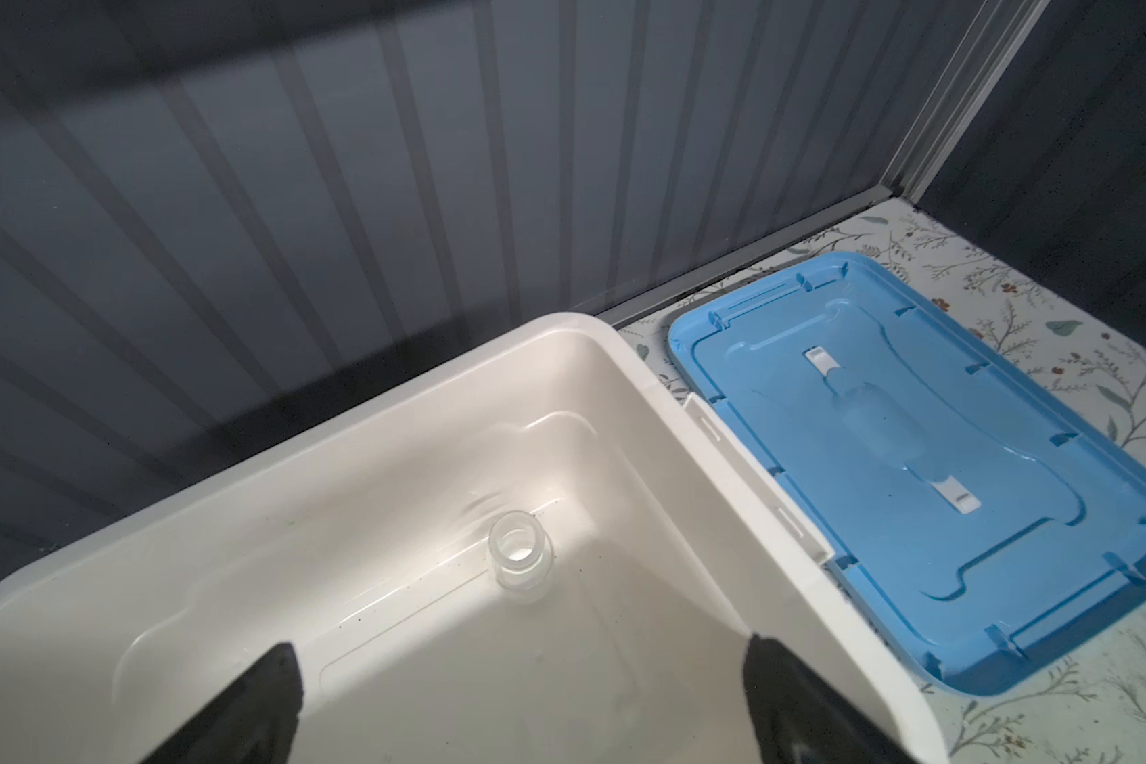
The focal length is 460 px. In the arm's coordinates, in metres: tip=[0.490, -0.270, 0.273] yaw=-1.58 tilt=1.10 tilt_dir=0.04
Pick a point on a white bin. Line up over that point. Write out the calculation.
White bin: pixel (574, 698)
Where the gripper would land: (554, 732)
Gap right in the picture: about 0.014 m
Gap up in the picture: about 0.018 m
Picture right, in the arm's axes = (cos(yaw), sin(yaw)) = (cos(-1.58), sin(-1.58)) = (-0.009, -1.000)
Picture up, in the arm's axes = (-sin(yaw), cos(yaw)) = (1.000, -0.009)
Move = gap right * picture right + gap up * picture up = 0.014 * (-0.009, -1.000) + 0.018 * (1.000, -0.009) = (0.018, -0.014) m
New position = tip + move = (0.490, -0.270) + (0.018, -0.014) = (0.508, -0.284) m
Length of the move = sqrt(0.018^2 + (-0.014)^2) = 0.023 m
Already lined up (within 0.02 m)? 0.023 >= 0.02, so no
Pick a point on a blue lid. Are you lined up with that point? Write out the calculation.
Blue lid: pixel (993, 522)
Where the gripper would land: (554, 732)
Gap right in the picture: about 0.332 m
Gap up in the picture: about 0.116 m
Picture right, in the arm's axes = (cos(yaw), sin(yaw)) = (cos(-1.58), sin(-1.58)) = (-0.009, -1.000)
Picture up, in the arm's axes = (-sin(yaw), cos(yaw)) = (1.000, -0.009)
Move = gap right * picture right + gap up * picture up = 0.332 * (-0.009, -1.000) + 0.116 * (1.000, -0.009) = (0.113, -0.333) m
New position = tip + move = (0.490, -0.270) + (0.113, -0.333) = (0.603, -0.603) m
Length of the move = sqrt(0.113^2 + (-0.333)^2) = 0.352 m
Lined up (within 0.02 m)? 0.352 >= 0.02, so no
